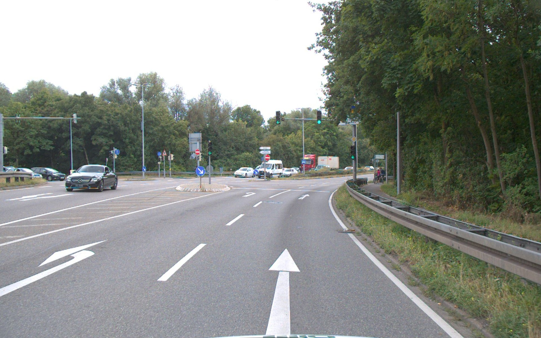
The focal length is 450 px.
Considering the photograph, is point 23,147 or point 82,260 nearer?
point 82,260

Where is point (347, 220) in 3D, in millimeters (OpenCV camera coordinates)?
(2308, 1656, 14544)

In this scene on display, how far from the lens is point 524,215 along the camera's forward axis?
40.0 feet

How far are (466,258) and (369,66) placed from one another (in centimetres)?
865

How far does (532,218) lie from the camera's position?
1132cm

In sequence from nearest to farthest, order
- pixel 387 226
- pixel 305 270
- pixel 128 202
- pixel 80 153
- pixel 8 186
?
pixel 305 270
pixel 387 226
pixel 128 202
pixel 8 186
pixel 80 153

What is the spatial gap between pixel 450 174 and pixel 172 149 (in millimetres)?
64392

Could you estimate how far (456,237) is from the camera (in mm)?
6631

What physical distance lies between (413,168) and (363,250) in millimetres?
18255

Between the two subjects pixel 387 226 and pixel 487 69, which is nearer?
pixel 387 226

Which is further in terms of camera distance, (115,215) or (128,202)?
(128,202)

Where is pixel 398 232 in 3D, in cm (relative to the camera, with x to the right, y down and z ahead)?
(255, 130, 937)

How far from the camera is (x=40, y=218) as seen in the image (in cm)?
1263

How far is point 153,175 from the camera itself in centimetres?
7370

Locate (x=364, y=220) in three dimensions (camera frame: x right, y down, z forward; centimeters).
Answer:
(245, 141, 1246)

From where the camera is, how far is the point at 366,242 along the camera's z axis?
10.1m

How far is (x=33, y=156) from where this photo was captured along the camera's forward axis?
220 ft

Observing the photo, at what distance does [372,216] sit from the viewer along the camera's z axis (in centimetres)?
1275

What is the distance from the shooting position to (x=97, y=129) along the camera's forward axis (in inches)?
2859

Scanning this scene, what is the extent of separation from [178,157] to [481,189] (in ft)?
217

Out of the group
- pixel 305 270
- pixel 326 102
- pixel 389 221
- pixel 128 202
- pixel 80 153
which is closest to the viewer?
pixel 305 270

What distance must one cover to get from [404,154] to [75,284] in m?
24.0

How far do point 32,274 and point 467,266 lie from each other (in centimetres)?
571
